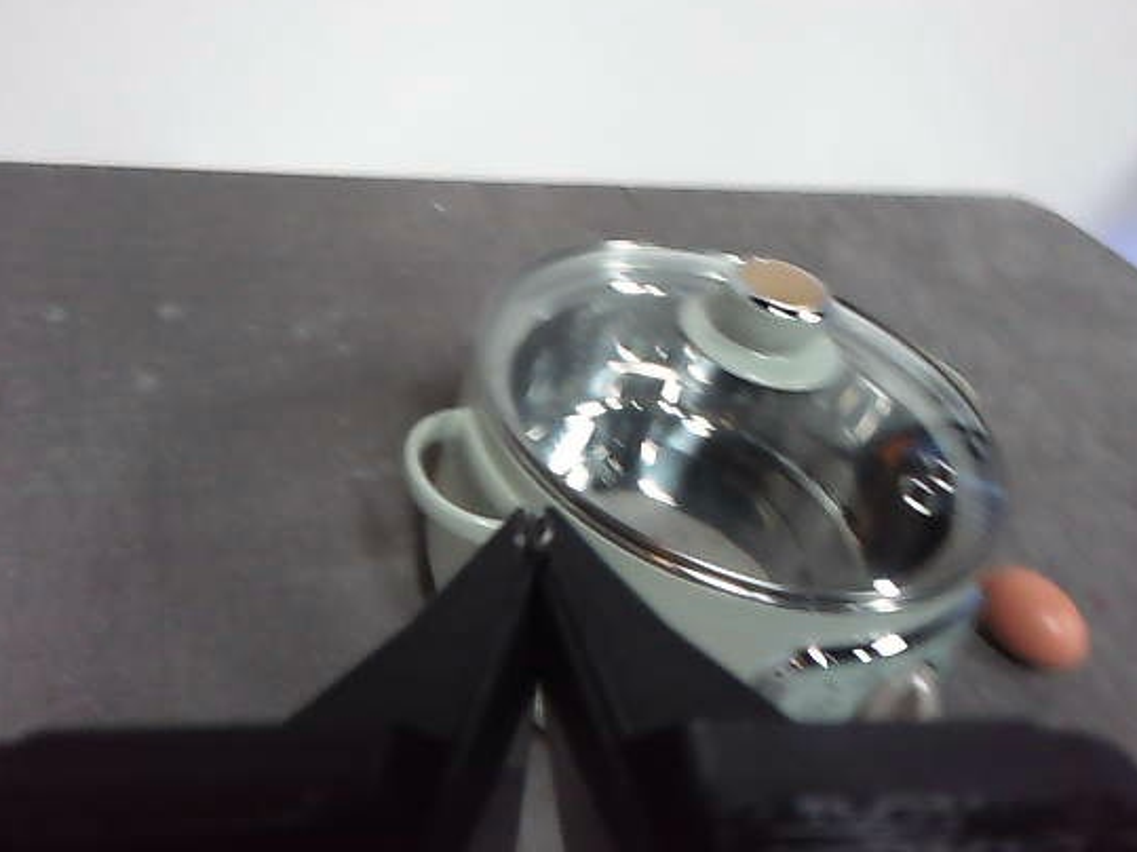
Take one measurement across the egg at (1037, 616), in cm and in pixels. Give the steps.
Actual size: about 4.5 cm
Edges: (1003, 651), (1063, 591)
Size in pixels = sqrt((1063 - 1003)^2 + (651 - 591)^2) = 85 px
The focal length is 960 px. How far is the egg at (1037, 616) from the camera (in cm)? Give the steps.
Distance = focal length * actual size / size in pixels = 960 * 4.5 / 85 = 50.8 cm
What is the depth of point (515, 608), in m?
0.10
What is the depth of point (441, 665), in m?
0.09
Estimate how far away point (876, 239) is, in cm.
93.6
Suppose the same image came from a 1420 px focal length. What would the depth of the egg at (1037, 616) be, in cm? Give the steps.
Distance = focal length * actual size / size in pixels = 1420 * 4.5 / 85 = 75.2 cm
